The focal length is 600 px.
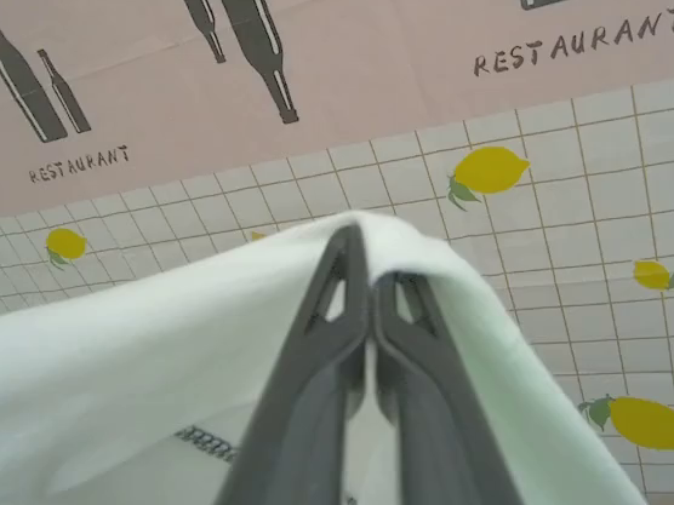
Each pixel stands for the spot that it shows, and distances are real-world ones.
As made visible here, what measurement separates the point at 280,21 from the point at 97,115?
0.916 feet

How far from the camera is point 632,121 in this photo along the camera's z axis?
0.517 meters

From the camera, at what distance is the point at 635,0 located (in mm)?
462

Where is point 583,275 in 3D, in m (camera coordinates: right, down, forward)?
(0.258, 0.024, 0.620)

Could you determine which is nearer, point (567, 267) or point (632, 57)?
point (632, 57)

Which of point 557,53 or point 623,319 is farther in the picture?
point 623,319

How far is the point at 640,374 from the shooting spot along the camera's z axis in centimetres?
66.8

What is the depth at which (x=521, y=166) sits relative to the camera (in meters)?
0.575

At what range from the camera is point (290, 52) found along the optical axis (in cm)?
58.4

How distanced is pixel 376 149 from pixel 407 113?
54 millimetres

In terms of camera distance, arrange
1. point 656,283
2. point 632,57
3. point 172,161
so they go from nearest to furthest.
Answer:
point 632,57, point 656,283, point 172,161

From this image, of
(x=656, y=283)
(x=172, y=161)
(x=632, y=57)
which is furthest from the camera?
(x=172, y=161)

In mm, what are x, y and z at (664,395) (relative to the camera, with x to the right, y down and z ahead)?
(367, 160, 672)

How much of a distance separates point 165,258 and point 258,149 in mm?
240

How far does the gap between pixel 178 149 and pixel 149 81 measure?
0.086 meters

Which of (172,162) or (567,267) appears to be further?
(172,162)

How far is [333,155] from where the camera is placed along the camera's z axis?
25.09 inches

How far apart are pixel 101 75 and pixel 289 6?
257mm

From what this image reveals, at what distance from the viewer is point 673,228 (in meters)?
0.559

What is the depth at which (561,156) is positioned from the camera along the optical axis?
0.556 m

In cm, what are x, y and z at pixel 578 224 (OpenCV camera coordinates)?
(24.3, -2.8, 59.0)

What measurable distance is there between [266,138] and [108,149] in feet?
0.723

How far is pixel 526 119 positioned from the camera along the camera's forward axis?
54.7 cm
